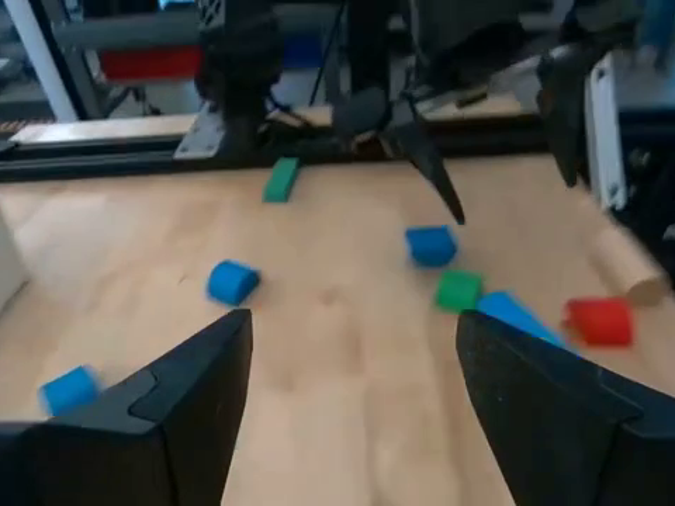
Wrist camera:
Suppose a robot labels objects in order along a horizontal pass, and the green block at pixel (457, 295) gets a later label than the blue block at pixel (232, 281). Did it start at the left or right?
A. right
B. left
B.
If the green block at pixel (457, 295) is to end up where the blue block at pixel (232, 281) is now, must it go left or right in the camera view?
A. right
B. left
B.
